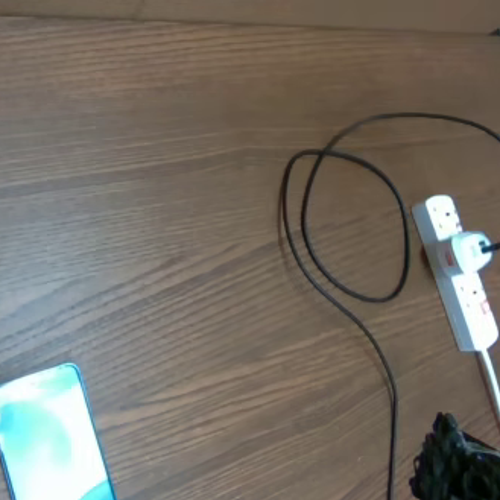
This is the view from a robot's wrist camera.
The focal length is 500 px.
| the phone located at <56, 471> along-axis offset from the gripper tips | 8.4 inches |
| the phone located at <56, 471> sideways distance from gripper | 4.3 inches left |
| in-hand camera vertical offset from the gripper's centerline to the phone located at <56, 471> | 9.5 inches down |
